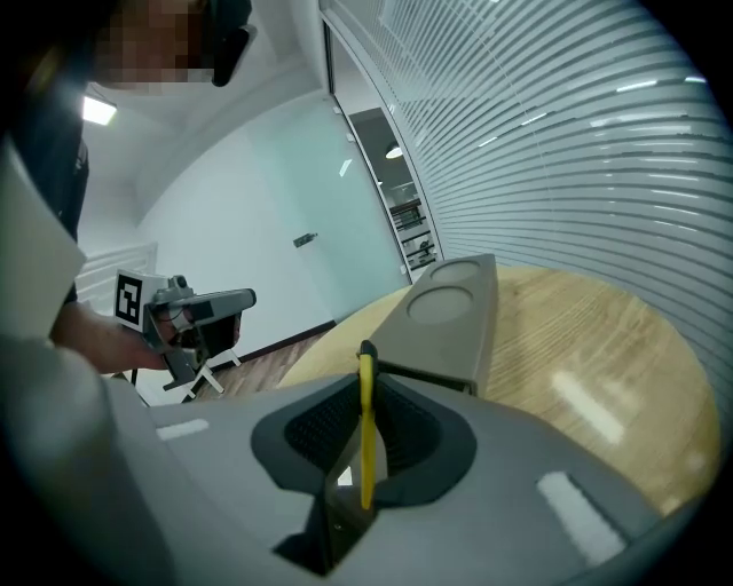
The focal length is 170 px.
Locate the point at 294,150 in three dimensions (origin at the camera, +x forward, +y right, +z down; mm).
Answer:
(1257, -677, -1284)

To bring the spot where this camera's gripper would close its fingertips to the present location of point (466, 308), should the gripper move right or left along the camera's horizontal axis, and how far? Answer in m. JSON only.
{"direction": "right", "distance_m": 0.108}

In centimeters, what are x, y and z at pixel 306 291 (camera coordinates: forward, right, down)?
(168.9, -63.1, 1.0)

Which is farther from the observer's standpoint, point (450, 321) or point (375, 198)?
point (375, 198)

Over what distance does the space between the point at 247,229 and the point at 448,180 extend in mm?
1729

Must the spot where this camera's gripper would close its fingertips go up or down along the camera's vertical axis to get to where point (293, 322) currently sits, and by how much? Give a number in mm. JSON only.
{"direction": "down", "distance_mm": 304}

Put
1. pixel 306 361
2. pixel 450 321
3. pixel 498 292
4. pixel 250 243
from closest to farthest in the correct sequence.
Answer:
1. pixel 450 321
2. pixel 498 292
3. pixel 306 361
4. pixel 250 243

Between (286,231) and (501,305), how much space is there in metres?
1.676

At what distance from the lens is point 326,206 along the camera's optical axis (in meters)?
1.447

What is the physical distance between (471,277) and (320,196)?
1569mm

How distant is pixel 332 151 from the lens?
1306 mm

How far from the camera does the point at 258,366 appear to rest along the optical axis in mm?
1740

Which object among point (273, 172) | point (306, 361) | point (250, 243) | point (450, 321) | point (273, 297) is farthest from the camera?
point (273, 297)

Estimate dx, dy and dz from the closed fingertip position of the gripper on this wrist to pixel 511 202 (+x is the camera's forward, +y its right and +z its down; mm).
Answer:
(235, 374, -281)

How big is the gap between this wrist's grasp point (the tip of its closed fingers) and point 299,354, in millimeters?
1897

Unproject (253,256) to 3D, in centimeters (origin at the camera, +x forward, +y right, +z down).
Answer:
(152.0, -114.4, -33.3)

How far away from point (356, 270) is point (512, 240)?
136.9 cm

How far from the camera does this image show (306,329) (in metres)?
1.873

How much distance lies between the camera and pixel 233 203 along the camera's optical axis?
4.394 ft

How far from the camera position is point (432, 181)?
0.618 meters

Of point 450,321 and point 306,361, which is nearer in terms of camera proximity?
point 450,321

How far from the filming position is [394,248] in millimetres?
1670

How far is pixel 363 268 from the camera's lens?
166.5cm

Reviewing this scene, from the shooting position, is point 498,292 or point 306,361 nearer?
point 498,292

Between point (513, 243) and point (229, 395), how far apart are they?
2.505 metres

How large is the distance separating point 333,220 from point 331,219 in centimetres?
2.3

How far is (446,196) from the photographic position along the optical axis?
0.591 metres
